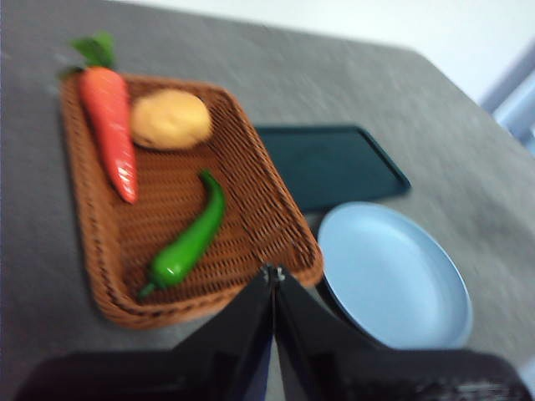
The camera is 317 millimeters above the table.
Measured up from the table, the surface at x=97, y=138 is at 42 millimeters.
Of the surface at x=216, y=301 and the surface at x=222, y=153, the surface at x=222, y=153 is lower.
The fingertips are 210 millimeters off the table.
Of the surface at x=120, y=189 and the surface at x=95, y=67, the surface at x=95, y=67 is higher.
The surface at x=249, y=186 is 32 millimeters above the table.
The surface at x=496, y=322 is 0 millimeters above the table.
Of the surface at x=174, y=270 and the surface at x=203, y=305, the surface at x=174, y=270 is lower.
